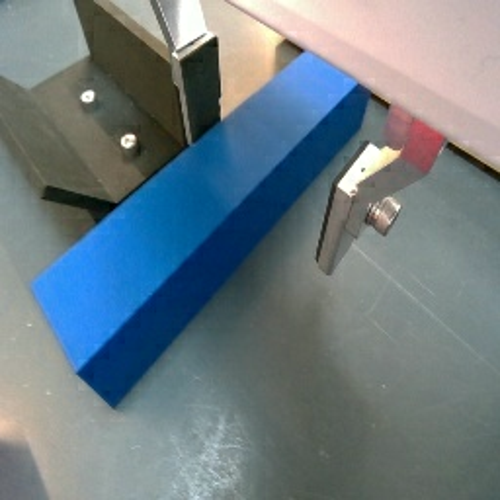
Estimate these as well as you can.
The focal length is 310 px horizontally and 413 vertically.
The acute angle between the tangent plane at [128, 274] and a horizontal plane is 0 degrees.
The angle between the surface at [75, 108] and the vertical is 89 degrees.
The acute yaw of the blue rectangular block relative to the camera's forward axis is 43 degrees.
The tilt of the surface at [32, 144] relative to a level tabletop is 50 degrees.
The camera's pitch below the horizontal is 55 degrees.
